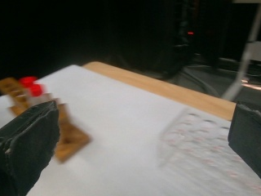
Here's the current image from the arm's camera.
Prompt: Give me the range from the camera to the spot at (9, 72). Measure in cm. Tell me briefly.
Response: 93.3 centimeters or so.

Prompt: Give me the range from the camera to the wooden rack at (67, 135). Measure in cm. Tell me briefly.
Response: 33.1 centimeters or so.

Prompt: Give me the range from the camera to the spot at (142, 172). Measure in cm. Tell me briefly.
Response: 27.5 centimeters or so.

